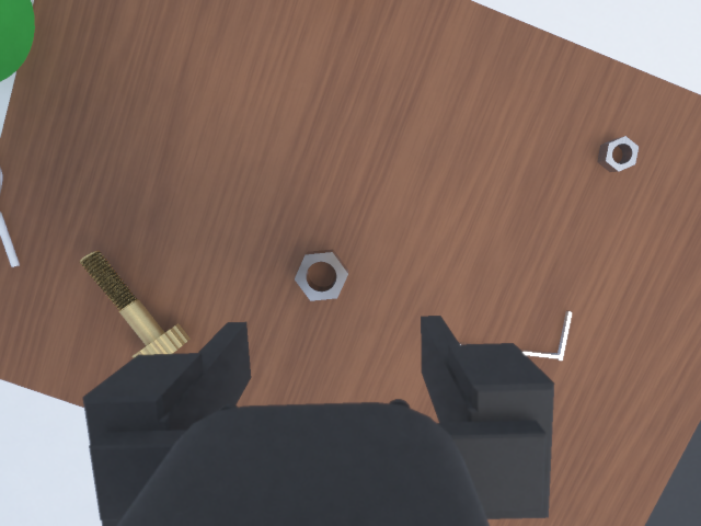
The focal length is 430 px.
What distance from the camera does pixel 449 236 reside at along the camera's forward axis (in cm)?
24.6

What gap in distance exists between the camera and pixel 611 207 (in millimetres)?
244

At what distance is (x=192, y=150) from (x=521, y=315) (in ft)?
0.687

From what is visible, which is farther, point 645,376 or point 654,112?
point 645,376

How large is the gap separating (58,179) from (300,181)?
13.5cm

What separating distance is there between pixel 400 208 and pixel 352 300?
0.060 m

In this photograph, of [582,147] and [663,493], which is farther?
[663,493]

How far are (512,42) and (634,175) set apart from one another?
100 millimetres

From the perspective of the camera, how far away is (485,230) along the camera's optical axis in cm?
24.6

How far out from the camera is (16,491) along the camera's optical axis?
270 mm

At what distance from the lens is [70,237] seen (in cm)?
24.6

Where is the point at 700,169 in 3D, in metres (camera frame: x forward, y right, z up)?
(0.241, 0.194, 0.052)

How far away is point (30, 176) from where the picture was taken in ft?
0.791

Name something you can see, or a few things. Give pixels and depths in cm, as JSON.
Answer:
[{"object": "hex key", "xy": [561, 346], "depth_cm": 25.3}, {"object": "nut", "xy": [312, 287], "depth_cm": 24.0}, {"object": "bolt", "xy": [133, 308], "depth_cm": 23.3}]

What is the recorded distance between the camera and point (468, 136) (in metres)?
0.238

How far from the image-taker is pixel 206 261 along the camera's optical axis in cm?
24.8

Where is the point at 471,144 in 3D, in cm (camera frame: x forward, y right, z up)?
(23.9, 6.7, 6.5)

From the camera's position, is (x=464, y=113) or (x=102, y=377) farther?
(x=102, y=377)
